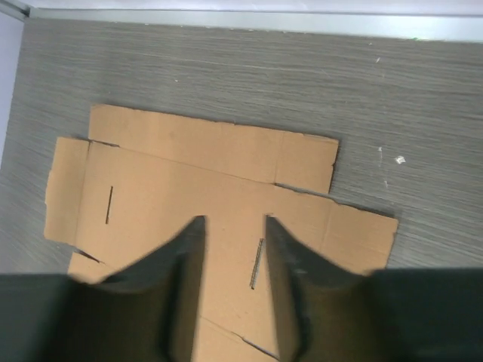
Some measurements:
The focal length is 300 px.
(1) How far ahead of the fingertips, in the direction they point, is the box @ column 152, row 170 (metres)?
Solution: 0.197
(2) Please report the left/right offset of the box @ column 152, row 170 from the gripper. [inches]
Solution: left by 4.6
